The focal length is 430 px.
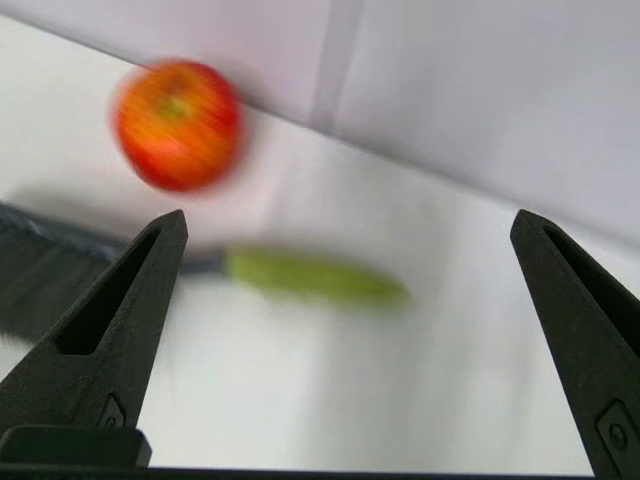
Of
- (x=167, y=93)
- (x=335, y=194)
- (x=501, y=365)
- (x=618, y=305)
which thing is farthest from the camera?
(x=335, y=194)

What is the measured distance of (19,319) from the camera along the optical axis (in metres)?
0.208

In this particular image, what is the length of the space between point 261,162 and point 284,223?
55mm

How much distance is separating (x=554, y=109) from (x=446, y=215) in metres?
0.101

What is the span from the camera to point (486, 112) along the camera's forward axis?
0.279 meters

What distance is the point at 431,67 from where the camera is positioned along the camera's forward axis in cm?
26.4

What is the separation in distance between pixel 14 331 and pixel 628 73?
337 mm

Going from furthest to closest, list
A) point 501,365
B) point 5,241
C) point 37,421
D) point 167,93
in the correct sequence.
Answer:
1. point 501,365
2. point 167,93
3. point 5,241
4. point 37,421

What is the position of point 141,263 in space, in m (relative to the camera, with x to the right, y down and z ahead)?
(-0.044, 0.006, 0.105)

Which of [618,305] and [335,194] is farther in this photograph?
[335,194]

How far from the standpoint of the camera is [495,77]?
255 mm

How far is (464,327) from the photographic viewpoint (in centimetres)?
29.1

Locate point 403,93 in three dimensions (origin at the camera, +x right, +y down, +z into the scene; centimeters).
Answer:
(5.6, -9.8, 29.0)

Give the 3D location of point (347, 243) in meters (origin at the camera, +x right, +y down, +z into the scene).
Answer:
(0.019, 0.003, 0.306)

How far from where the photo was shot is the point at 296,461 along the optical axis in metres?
0.239

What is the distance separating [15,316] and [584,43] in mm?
316

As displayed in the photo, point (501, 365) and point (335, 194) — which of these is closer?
point (501, 365)

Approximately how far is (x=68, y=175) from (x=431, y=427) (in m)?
0.294

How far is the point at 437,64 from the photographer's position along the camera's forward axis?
260 millimetres

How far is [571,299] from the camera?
0.324 feet

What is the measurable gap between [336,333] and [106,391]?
0.207 metres

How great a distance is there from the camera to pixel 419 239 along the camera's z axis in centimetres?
31.6

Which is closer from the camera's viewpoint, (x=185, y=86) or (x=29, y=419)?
(x=29, y=419)
